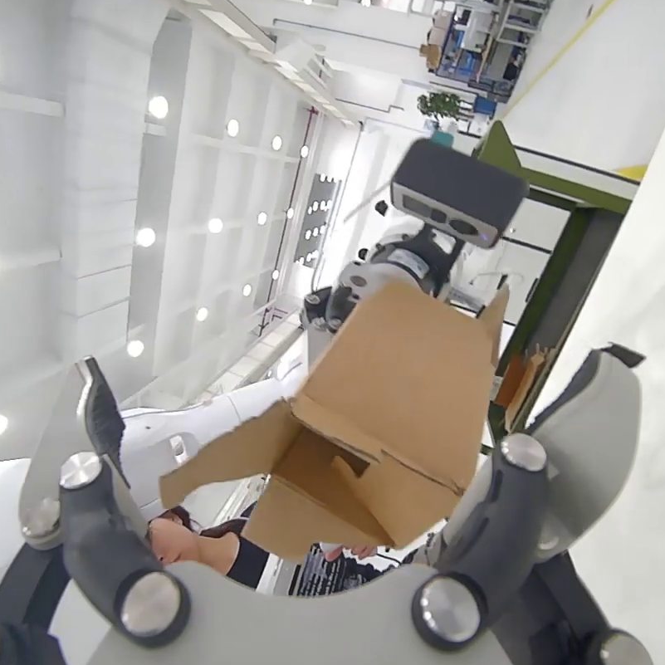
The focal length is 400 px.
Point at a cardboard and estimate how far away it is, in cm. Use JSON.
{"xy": [369, 457], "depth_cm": 16.5}
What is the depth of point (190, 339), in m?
5.30
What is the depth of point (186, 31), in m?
3.98
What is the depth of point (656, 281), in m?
0.38
